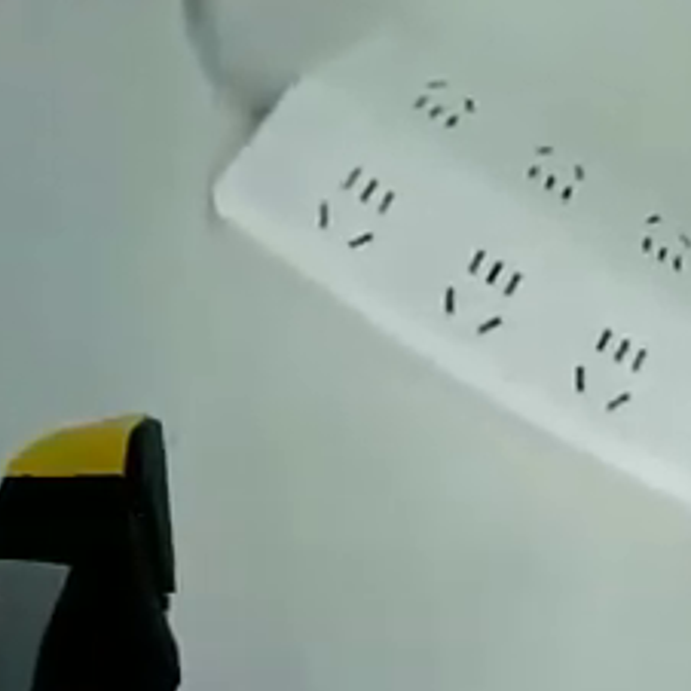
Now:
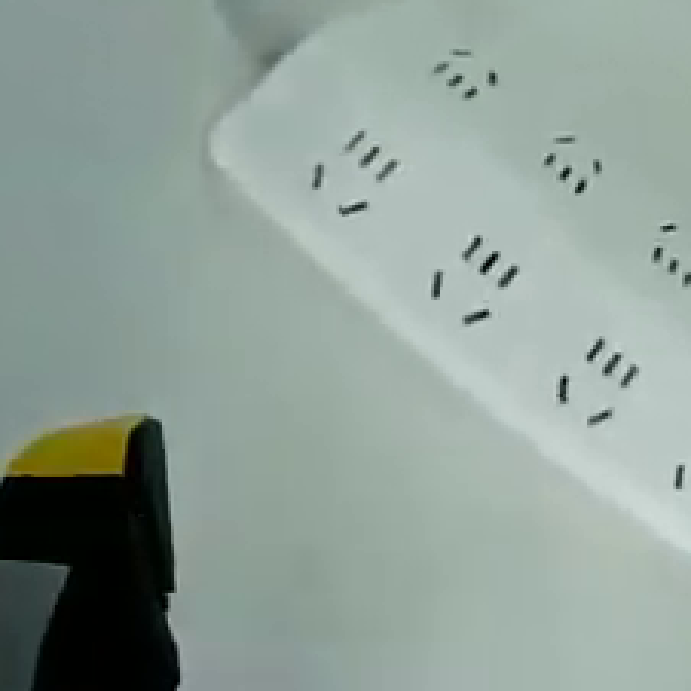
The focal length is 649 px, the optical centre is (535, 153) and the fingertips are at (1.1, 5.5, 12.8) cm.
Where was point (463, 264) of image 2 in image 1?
[470, 278]
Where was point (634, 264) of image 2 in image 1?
[626, 256]
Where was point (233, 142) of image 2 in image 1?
[237, 192]
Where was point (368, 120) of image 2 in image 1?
[361, 157]
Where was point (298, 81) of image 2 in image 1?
[289, 128]
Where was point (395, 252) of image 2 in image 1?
[406, 275]
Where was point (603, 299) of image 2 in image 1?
[603, 292]
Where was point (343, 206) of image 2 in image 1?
[351, 240]
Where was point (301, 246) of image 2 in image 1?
[315, 281]
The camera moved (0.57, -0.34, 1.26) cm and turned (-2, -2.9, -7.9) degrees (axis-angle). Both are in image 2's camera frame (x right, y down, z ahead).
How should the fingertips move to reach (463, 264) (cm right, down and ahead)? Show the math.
Match in image 1: (470, 278)
Lens distortion: small
Without the rotation = (470, 278) rotated by (2, 2.9, 7.9) degrees = (488, 246)
Parallax in x = 488 − 463 = 25 px
Pixels from centre = 488 − 535 = -47 px
Depth = (focal length × move right − pixels from centre × move ahead) ÷ parallax = (649 × 0.57 − (-47) × 1.26) ÷ 25 = (369.93 − (-59.22)) ÷ 25 = 429.15 ÷ 25 = 17.2 cm
Right of the camera = (x − centre x) × depth ÷ focal length = (463 − 535) × 17.2 ÷ 649 = -1.9 cm
Down from the camera = (y − centre y) × depth ÷ focal length = (264 − 153) × 17.2 ÷ 649 = 2.9 cm
Offset = (right, down, depth) − fingertips = (-1.9, 2.9, 17.2) − (1.1, 5.5, 12.8) = (-3.0, -2.6, 4.4) cm
If I closed now, would that point be between the fingertips? no
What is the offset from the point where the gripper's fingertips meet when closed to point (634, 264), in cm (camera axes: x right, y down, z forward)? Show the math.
Match in image 1: (626, 256)
Lens distortion: small
Without the rotation = (626, 256) rotated by (2, 2.9, 7.9) degrees = (646, 247)
Parallax in y = 247 − 264 = -17 px
Pixels from centre = 247 − 153 = 94 px
Depth = (focal length × move down − pixels from centre × move ahead) ÷ parallax = (649 × (-0.34) − 94 × 1.26) ÷ (-17) = (-220.66 − 118.44) ÷ (-17) = -339.1 ÷ (-17) = 19.9 cm
Right of the camera = (x − centre x) × depth ÷ focal length = (634 − 535) × 19.9 ÷ 649 = 3.0 cm
Down from the camera = (y − centre y) × depth ÷ focal length = (264 − 153) × 19.9 ÷ 649 = 3.4 cm
Offset = (right, down, depth) − fingertips = (3.0, 3.4, 19.9) − (1.1, 5.5, 12.8) = (1.9, -2.1, 7.1) cm
If I closed now, would that point be between the fingertips? no
